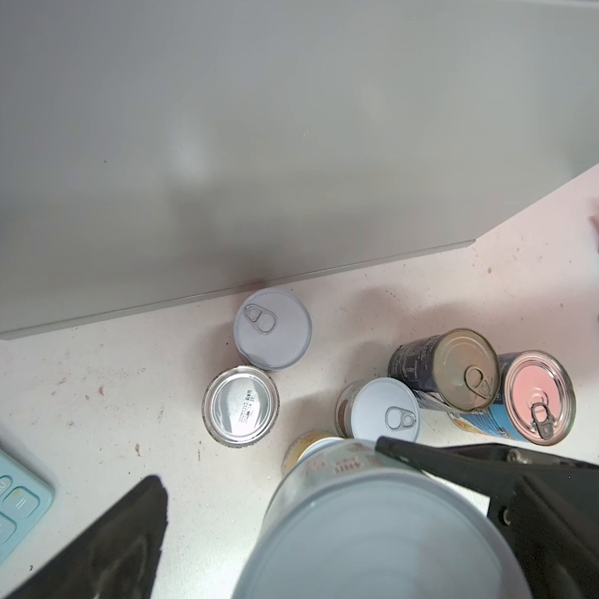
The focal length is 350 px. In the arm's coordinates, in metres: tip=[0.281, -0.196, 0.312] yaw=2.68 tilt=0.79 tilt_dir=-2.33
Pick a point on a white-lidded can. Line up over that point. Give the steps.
White-lidded can: at (273, 329)
Spot straight below the gripper: (258, 435)
Offset right in the image ≈ 0.010 m
Offset up in the image ≈ 0.089 m
Image right, in the arm's axes = (cos(yaw), sin(yaw)) = (cos(2.68), sin(2.68)) = (-0.895, 0.445)
Image up, in the arm's axes = (-sin(yaw), cos(yaw)) = (-0.445, -0.895)
Move = offset right × image right + offset up × image up = 0.010 × (-0.895, 0.445) + 0.089 × (-0.445, -0.895) = (-0.049, -0.075) m
Target = tip + move = (0.281, -0.196) + (-0.049, -0.075) = (0.232, -0.271) m
Distance to move = √((-0.049)² + (-0.075)²) = 0.090 m
Lined up to begin with (within 0.02 m)? 0.090 ≥ 0.02, so no
